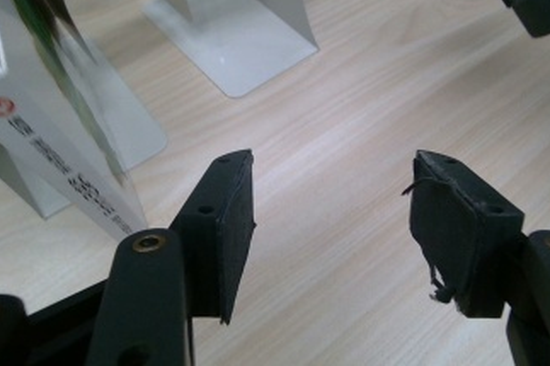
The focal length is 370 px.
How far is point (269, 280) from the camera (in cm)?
20.2
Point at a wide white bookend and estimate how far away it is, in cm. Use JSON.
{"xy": [232, 17], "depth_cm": 30.9}
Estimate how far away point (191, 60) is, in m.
0.282
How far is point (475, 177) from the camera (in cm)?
8.7
